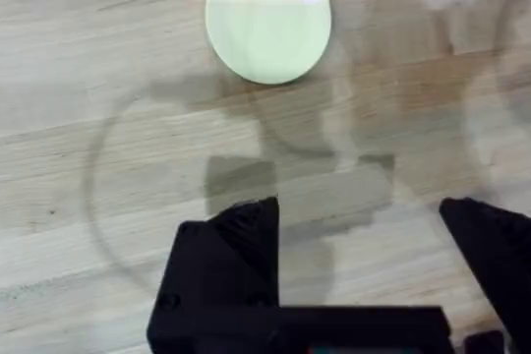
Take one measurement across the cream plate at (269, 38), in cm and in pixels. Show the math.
True size ≈ 11.1 cm
Edge pixels: (208, 42), (328, 42)
Apparent size = 328 - 208 = 120 px
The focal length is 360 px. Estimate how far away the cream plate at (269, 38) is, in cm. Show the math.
Distance = focal length × true size / apparent size = 360 × 11.1 / 120 = 33.3 cm
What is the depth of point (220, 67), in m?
0.34
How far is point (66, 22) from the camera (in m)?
0.31
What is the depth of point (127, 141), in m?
0.34
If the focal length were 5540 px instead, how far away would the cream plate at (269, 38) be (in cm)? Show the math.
Distance = focal length × true size / apparent size = 5540 × 11.1 / 120 = 512.5 cm
